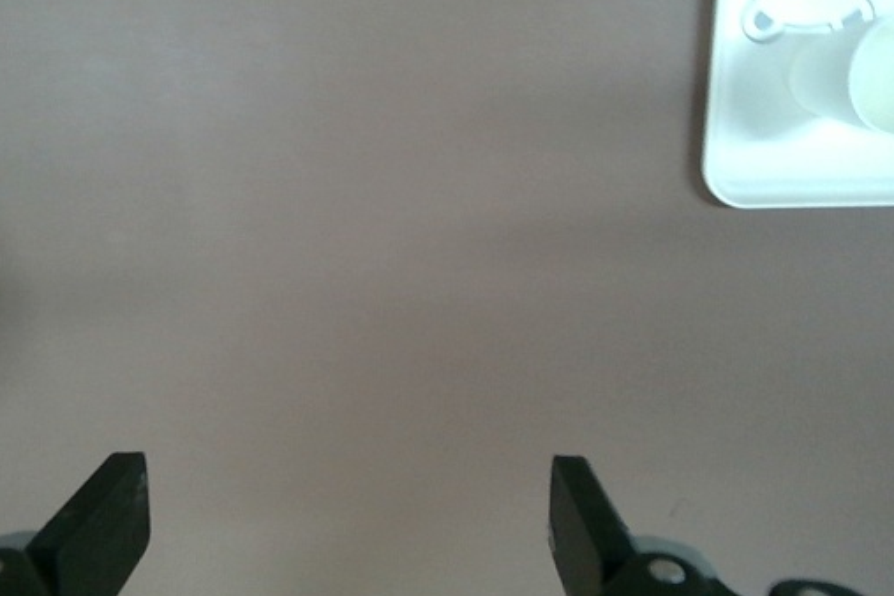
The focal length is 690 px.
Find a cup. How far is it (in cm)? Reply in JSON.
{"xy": [834, 76], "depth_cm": 43.5}
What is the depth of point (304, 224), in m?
0.509
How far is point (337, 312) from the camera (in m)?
0.524
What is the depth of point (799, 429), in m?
0.546
